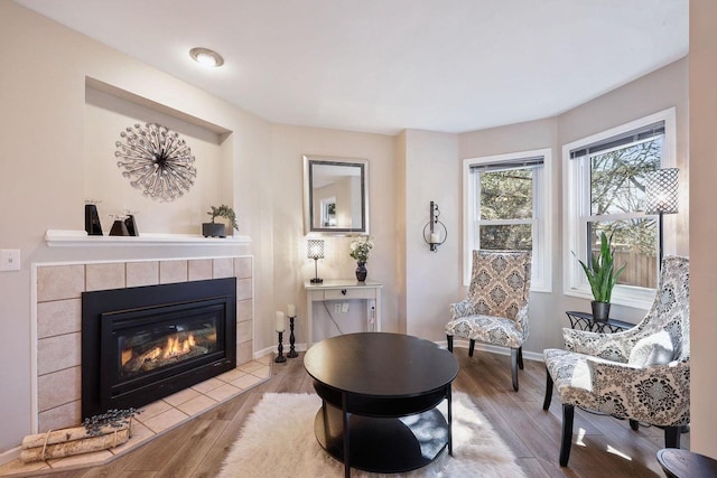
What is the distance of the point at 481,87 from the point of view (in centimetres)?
244

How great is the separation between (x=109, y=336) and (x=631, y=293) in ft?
12.9

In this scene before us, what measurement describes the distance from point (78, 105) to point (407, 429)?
2.84 metres

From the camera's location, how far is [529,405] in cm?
217

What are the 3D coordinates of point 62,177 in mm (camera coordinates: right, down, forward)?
(-1761, -366, 1750)

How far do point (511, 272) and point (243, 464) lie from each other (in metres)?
2.68

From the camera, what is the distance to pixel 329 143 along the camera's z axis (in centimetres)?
338

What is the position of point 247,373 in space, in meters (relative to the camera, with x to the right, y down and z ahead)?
(-1.00, 1.20, 2.63)

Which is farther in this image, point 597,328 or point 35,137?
point 597,328

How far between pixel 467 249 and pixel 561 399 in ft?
6.38

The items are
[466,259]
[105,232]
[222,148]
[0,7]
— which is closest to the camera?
[0,7]

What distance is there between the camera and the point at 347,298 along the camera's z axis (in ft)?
10.1

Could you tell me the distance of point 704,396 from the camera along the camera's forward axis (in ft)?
3.70

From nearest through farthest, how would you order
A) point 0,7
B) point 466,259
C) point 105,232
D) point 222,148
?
point 0,7 < point 105,232 < point 222,148 < point 466,259

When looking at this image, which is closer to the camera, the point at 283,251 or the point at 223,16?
the point at 223,16

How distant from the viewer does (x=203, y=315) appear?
2.52m

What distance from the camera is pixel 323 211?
332 cm

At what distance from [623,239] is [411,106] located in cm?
218

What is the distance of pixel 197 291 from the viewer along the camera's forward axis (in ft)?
8.07

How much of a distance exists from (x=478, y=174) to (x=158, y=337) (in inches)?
137

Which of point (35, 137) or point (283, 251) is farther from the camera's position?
point (283, 251)

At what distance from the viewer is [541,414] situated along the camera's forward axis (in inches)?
81.0

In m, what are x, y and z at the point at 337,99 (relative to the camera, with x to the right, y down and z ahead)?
(-0.19, -1.26, 2.65)
